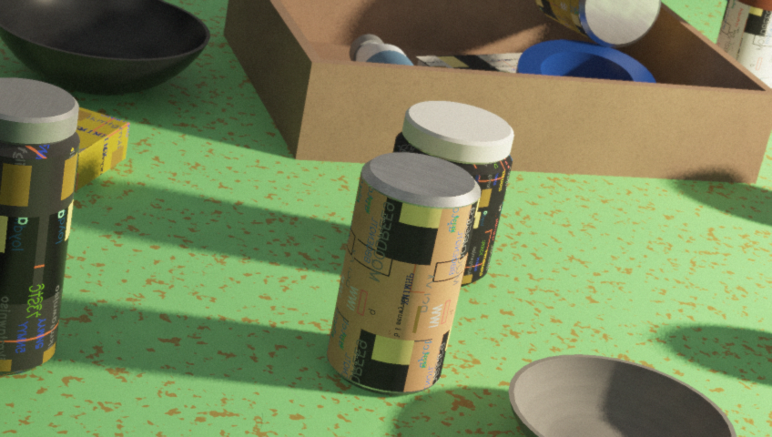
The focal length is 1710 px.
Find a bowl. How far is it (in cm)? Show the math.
Location: (103, 38)
Edge pixels: (8, 47), (204, 47)
Apparent size = 204 − 8 = 196 px
Real size ≈ 14.3 cm
Distance from the camera = focal length × real size / apparent size = 1710 × 14.3 / 196 = 124.8 cm
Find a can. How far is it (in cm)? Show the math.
Location: (402, 272)
Edge pixels: (378, 393), (426, 155)
Apparent size = √((426 − 378)² + (393 − 155)²) = 243 px
Real size ≈ 13.4 cm
Distance from the camera = focal length × real size / apparent size = 1710 × 13.4 / 243 = 94.3 cm
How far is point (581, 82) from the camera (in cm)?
127.2
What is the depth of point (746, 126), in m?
1.33
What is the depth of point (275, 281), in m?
1.05
